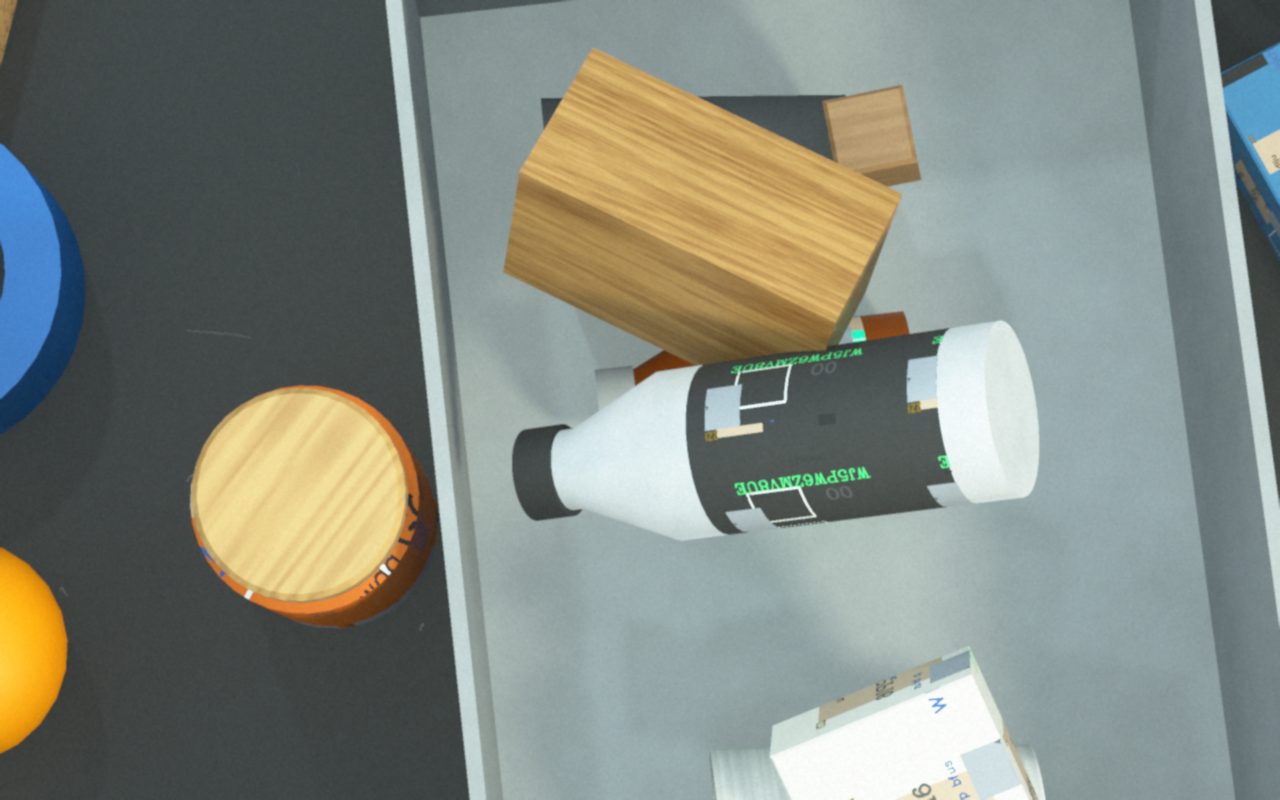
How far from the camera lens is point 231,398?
3.735ft

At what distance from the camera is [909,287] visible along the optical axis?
1139mm

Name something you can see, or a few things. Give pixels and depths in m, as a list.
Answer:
- bottle [798, 438]: 0.988 m
- jar [314, 507]: 1.009 m

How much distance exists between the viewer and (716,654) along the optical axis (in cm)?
112.4

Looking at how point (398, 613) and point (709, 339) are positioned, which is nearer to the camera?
point (709, 339)

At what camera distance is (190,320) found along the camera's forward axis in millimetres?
1142

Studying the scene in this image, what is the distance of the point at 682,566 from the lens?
44.40 inches

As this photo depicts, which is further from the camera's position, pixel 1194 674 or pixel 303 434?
pixel 1194 674

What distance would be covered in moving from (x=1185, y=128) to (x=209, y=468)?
1.109ft

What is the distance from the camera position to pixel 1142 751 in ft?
3.674

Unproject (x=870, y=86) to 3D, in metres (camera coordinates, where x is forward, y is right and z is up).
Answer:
(1.148, 0.081, 0.111)

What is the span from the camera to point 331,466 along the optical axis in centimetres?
101.1

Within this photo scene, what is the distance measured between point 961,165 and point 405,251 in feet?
0.650

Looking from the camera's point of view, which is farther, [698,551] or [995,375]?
[698,551]

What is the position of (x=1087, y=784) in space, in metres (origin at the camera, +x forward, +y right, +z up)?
(1.119, 0.154, -0.132)

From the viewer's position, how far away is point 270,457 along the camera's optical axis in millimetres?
1011

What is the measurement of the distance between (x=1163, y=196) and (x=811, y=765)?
246 millimetres

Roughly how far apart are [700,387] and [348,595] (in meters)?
0.129
